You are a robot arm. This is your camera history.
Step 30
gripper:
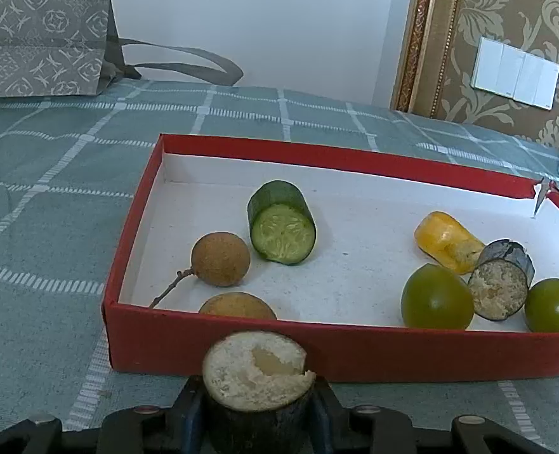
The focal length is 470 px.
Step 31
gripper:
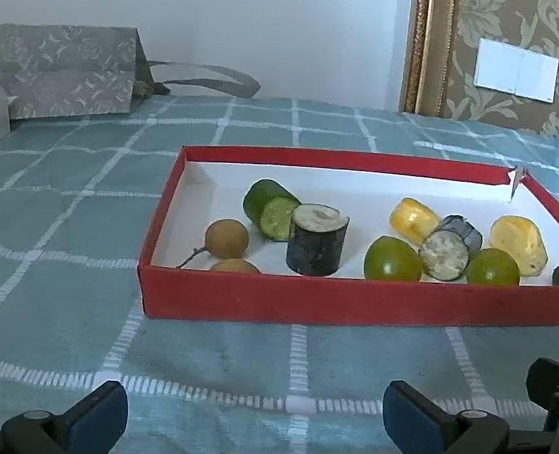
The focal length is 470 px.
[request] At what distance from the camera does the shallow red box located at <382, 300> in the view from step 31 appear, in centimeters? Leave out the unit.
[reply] 24.3
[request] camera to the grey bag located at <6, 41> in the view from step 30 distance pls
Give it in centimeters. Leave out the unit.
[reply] 44.9
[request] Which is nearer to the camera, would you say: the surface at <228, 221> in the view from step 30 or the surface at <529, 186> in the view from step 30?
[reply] surface at <228, 221> in the view from step 30
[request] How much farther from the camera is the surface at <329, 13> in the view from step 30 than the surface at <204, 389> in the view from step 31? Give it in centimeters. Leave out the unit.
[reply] 54.6
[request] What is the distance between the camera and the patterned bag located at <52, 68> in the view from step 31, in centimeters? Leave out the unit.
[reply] 54.9
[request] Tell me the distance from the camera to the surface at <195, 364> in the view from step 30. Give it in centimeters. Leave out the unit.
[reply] 16.5
